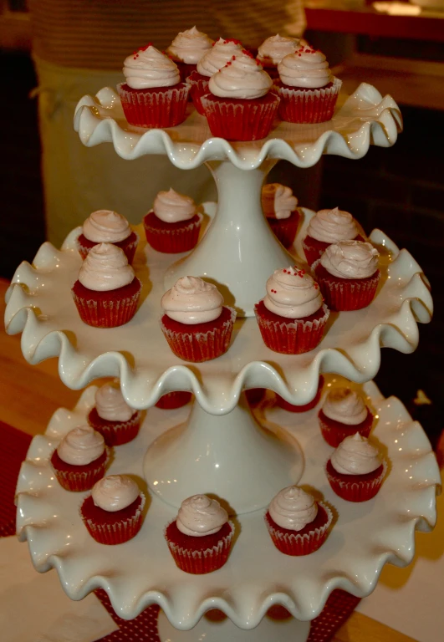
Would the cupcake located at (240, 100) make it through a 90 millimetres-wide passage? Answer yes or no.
yes
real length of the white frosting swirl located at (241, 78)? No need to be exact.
close to 47 millimetres
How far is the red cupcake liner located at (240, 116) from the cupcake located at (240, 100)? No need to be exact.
12 millimetres or so.
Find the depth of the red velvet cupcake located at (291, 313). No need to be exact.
Estimated at 898 millimetres.
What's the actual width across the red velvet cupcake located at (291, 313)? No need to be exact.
Somewhere near 59 millimetres.
